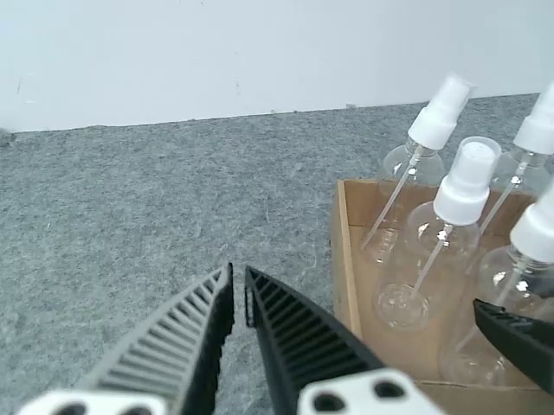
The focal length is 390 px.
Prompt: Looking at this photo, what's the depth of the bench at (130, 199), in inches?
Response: 16

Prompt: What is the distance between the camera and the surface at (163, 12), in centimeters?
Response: 45

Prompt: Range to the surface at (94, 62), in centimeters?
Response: 48

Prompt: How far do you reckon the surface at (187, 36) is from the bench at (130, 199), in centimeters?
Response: 21

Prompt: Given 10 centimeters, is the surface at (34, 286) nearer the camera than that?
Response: No

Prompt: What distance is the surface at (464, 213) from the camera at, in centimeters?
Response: 24

